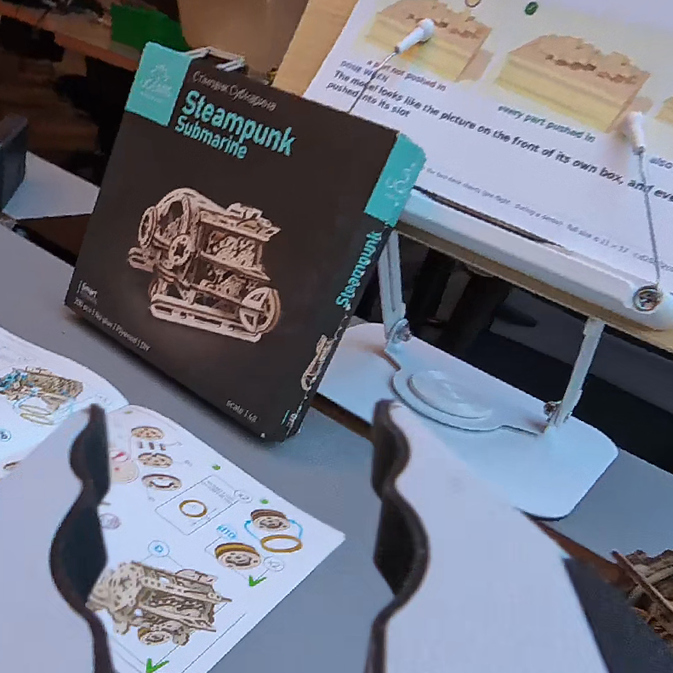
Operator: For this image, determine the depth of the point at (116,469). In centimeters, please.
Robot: roughly 33 cm
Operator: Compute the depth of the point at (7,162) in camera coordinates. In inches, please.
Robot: roughly 25 in
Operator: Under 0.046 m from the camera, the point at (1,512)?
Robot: no
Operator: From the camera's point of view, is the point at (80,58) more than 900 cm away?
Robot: no
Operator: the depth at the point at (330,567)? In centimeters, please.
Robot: roughly 32 cm
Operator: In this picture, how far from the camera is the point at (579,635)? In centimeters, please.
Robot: roughly 8 cm
